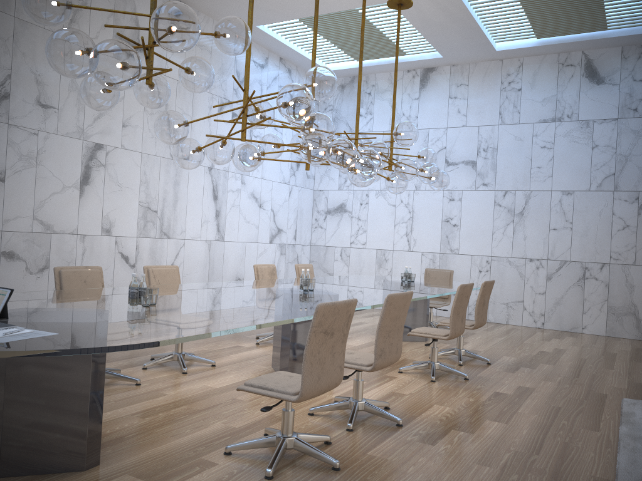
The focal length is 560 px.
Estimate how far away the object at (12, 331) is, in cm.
253.9
